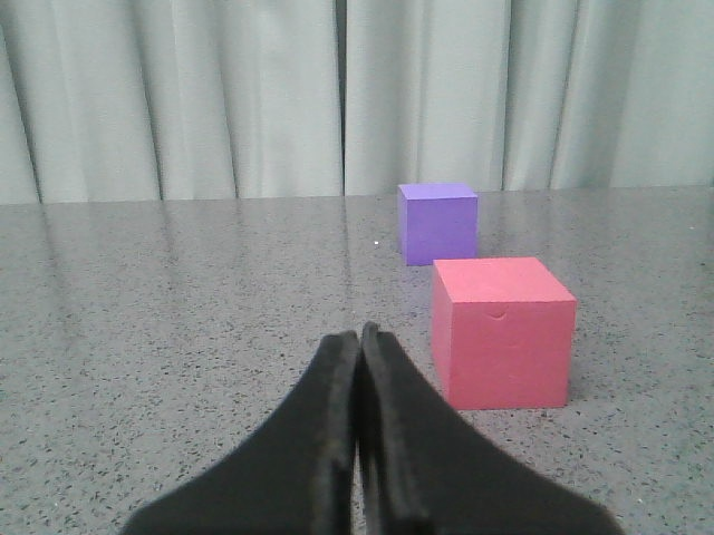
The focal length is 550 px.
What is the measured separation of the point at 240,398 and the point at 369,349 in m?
0.203

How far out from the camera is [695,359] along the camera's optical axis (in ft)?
1.045

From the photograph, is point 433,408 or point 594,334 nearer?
point 433,408

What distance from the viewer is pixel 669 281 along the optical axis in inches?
16.82

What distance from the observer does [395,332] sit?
13.85 inches

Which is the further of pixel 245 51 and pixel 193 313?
pixel 245 51

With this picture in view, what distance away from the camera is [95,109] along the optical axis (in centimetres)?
65.2

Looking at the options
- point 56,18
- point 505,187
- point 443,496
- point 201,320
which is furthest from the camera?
point 505,187

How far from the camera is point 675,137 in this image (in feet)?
2.418

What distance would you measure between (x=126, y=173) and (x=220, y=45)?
0.644 ft

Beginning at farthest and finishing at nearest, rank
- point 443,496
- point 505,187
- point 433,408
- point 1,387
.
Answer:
point 505,187, point 1,387, point 433,408, point 443,496

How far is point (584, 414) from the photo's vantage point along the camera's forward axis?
271mm

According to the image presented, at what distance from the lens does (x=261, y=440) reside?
0.074 m

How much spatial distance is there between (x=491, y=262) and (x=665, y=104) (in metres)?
0.561

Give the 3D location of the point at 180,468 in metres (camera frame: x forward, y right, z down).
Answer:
(0.242, -0.078, 0.099)

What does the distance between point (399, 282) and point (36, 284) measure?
295mm

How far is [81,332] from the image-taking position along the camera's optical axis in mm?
366

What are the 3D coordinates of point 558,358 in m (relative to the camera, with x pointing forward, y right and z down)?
(0.265, 0.096, 0.056)

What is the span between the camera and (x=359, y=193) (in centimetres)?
71.9

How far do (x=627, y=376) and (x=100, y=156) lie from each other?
618 mm

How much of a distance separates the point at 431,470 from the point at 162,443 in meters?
0.227

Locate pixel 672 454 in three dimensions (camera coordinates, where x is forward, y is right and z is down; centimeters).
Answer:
(24.5, 13.9, 9.4)

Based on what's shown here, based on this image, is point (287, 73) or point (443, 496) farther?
point (287, 73)
